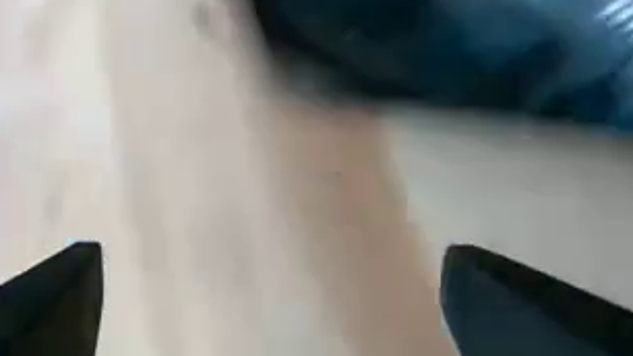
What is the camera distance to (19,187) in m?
0.279

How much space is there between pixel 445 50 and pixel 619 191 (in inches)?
2.02

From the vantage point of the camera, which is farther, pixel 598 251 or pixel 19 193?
pixel 19 193

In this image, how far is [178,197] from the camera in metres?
0.219

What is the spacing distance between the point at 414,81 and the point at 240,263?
0.239 feet

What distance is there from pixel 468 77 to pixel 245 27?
0.263 ft

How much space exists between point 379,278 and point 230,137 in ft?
0.224

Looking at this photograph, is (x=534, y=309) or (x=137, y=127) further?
(x=137, y=127)

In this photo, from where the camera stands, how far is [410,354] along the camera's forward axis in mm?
165

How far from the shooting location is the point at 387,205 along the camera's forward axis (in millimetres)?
175

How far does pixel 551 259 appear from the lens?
0.151 meters

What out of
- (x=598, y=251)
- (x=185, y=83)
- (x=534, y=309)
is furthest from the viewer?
(x=185, y=83)

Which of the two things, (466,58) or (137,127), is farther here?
(137,127)

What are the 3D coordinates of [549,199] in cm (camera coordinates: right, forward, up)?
(4.9, 15.4, -0.4)

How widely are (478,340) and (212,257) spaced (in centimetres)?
12.0

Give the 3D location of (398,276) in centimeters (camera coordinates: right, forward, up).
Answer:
(1.9, 17.0, -2.4)

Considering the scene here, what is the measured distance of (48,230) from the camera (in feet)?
0.854

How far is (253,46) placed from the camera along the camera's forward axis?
21.2 centimetres

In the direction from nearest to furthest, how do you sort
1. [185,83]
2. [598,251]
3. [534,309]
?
[534,309] → [598,251] → [185,83]

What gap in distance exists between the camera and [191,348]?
205 mm

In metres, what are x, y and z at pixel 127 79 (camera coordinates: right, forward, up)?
(-0.072, 0.247, 0.037)

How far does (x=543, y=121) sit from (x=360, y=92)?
4.8 centimetres

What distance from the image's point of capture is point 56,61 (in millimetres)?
279
